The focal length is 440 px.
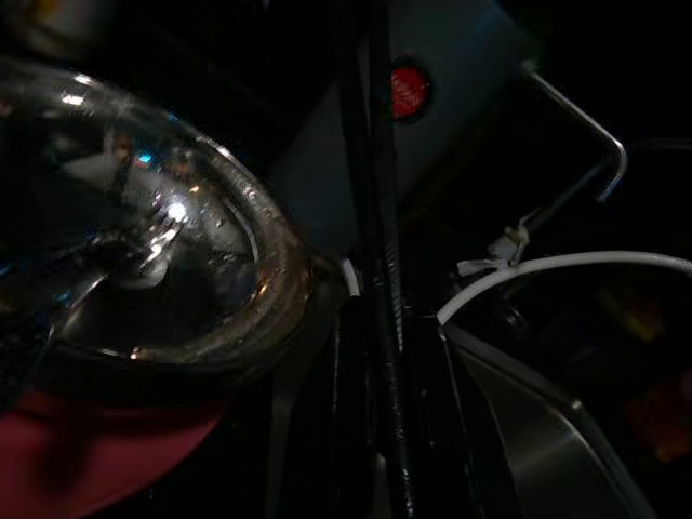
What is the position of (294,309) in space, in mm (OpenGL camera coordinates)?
(-23, -24, -192)

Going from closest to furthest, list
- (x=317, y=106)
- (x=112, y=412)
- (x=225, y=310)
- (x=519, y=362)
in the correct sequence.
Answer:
(x=112, y=412)
(x=225, y=310)
(x=317, y=106)
(x=519, y=362)

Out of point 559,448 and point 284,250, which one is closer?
point 284,250

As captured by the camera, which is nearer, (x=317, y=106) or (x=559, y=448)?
(x=317, y=106)

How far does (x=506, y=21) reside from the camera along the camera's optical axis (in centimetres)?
31.6

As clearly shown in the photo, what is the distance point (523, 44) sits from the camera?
1.078ft

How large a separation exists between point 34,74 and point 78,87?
0.053ft

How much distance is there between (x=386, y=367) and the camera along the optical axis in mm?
81

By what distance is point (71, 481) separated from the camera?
0.14 metres

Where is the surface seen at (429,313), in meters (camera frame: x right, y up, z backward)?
(0.017, -0.012, -0.090)

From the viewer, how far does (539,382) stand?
1.868 ft

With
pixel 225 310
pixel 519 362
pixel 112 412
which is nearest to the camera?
pixel 112 412

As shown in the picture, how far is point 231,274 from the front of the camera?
204mm

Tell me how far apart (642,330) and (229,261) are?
1.938ft

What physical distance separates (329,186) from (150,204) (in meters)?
0.20

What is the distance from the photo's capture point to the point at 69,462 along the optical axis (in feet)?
0.47

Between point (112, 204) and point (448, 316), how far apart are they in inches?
10.80

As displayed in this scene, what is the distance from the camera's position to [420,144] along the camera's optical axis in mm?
362

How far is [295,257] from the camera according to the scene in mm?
216

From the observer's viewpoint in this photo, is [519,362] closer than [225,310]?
No

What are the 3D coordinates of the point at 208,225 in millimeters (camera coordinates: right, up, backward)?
(-68, 15, -215)

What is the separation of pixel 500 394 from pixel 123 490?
1.653ft

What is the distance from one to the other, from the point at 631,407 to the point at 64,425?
2.376 ft
